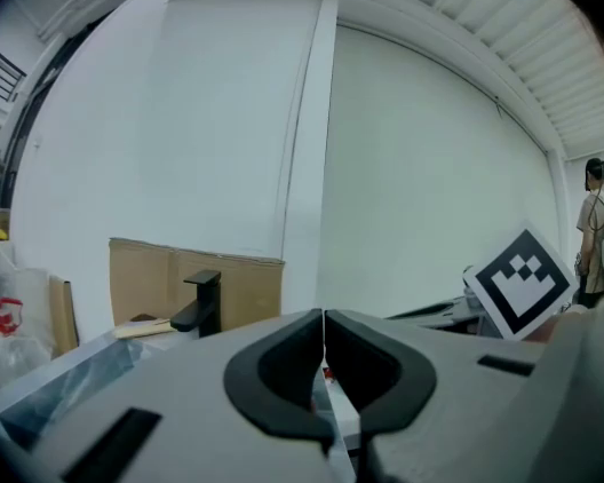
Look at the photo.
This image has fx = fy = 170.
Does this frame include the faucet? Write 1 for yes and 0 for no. 1
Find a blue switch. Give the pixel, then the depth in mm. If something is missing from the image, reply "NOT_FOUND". NOT_FOUND
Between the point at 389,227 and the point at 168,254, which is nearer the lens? the point at 168,254
